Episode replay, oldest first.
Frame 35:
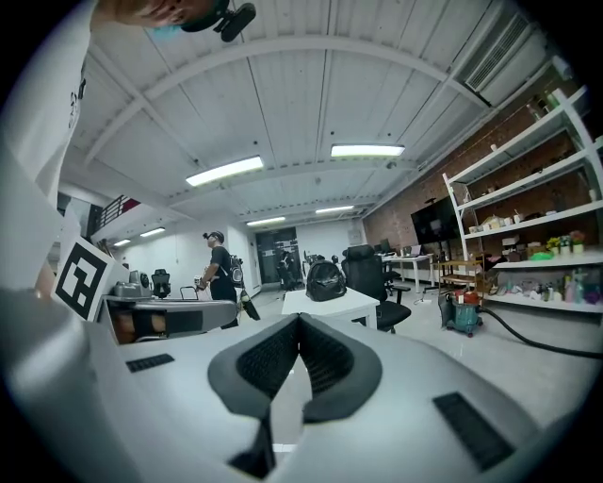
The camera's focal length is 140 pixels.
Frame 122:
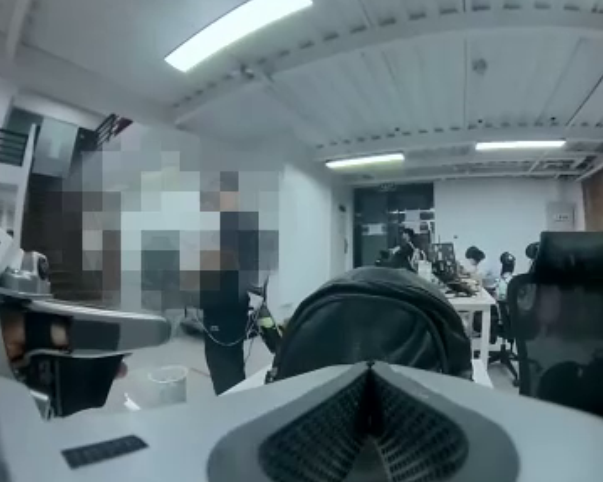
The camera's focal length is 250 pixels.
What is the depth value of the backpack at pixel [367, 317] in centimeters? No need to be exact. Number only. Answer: 33
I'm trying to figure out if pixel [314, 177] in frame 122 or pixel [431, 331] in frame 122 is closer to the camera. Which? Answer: pixel [431, 331] in frame 122
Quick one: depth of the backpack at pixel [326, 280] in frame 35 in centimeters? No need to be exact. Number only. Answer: 107
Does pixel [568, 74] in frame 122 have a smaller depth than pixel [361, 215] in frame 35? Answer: Yes
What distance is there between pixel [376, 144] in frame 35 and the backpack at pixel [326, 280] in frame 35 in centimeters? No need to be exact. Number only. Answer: 204
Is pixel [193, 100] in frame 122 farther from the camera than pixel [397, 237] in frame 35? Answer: No
